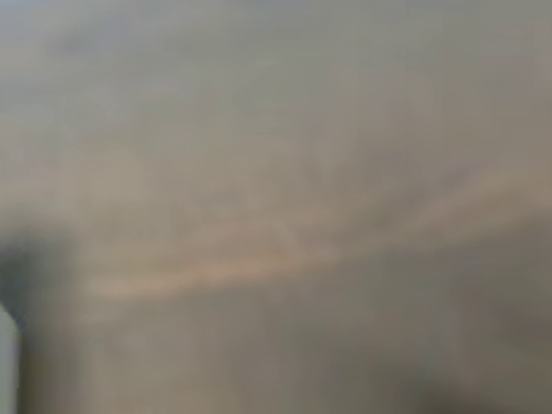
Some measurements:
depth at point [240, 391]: 35 cm
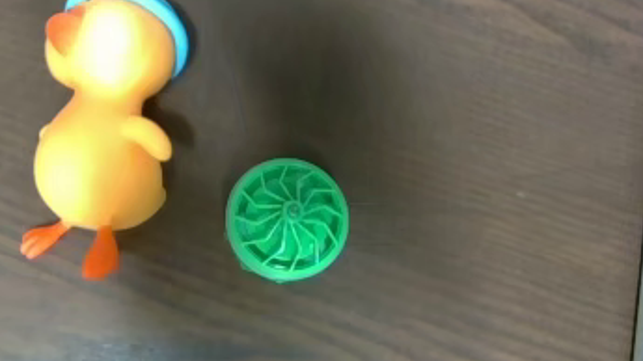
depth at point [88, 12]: 23 cm
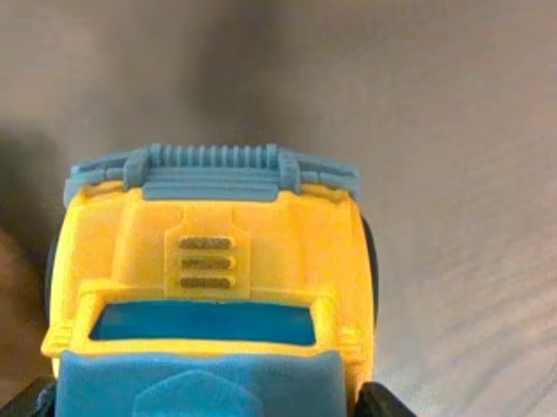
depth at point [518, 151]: 21 cm
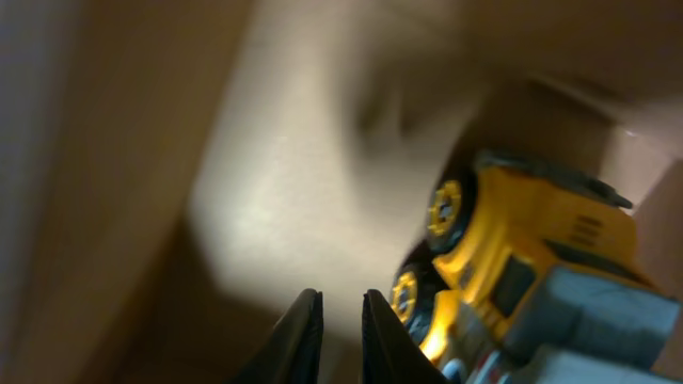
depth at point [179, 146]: 14 cm
